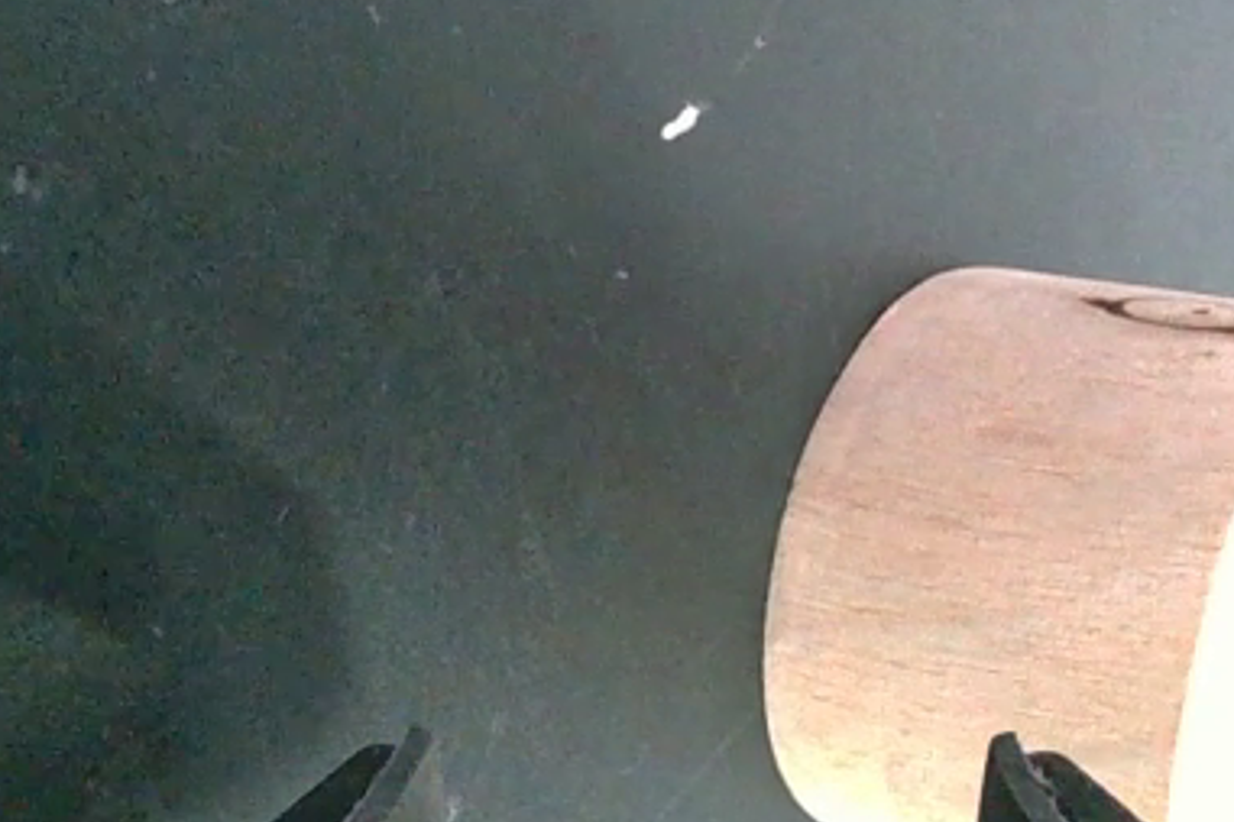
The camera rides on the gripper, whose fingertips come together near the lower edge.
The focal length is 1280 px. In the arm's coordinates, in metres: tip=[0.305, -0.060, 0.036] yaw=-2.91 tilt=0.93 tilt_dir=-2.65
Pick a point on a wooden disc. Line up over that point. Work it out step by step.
Wooden disc: pixel (1080, 496)
Spot straight below the gripper: (452, 697)
Error right in the image ≈ 0.054 m
Error up in the image ≈ 0.012 m
Image right, in the arm's axes = (cos(yaw), sin(yaw)) = (cos(-2.91), sin(-2.91)) = (-0.973, -0.230)
Image up, in the arm's axes = (-sin(yaw), cos(yaw)) = (0.230, -0.973)
Move = error right * image right + error up * image up = 0.054 * (-0.973, -0.230) + 0.012 * (0.230, -0.973) = (-0.050, -0.024) m
Target = tip + move = (0.305, -0.060) + (-0.050, -0.024) = (0.255, -0.084) m
Length of the move = sqrt((-0.050)^2 + (-0.024)^2) = 0.055 m
Lined up before the move (within 0.02 m)? 0.055 >= 0.02, so no
